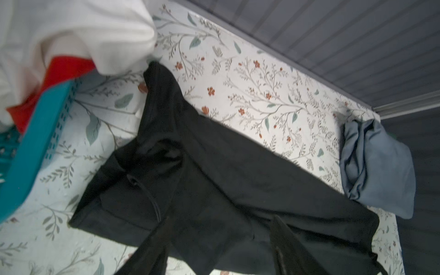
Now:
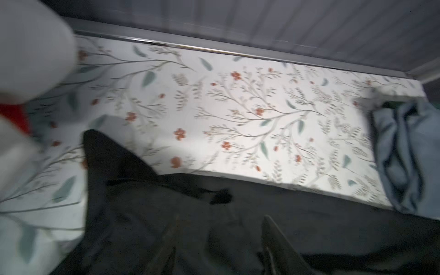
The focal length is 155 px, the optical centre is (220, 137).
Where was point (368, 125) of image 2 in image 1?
[339, 133]
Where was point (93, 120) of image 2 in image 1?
[151, 58]
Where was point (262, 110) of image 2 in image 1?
[271, 96]
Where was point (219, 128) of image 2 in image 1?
[238, 97]
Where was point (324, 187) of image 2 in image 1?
[302, 165]
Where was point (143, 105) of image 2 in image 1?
[188, 60]
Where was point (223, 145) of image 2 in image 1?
[239, 110]
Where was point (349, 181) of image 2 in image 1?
[320, 167]
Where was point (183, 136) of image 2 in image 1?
[213, 94]
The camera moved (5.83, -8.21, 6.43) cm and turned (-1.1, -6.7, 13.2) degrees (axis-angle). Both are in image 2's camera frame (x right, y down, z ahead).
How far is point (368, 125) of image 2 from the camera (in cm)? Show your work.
Same point in image 1: (339, 133)
Lens distortion: small
Corrected for the turn = (339, 133) rotated by (1.1, 6.7, -13.2) degrees = (366, 97)
Shift in y = 97 − 125 = -28 px
Pixels from centre = 97 − 137 = -40 px
Depth = (focal length × move down − pixels from centre × move ahead) ÷ shift = (155 × (-8.21) − (-40) × 6.43) ÷ (-28) = (-1272.55 − (-257.2)) ÷ (-28) = -1015.35 ÷ (-28) = 36.3 cm
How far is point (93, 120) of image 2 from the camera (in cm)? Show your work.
Same point in image 1: (151, 58)
Lens distortion: small, but non-square pixels can throw off triangulation
Depth ≈ 20.5 cm
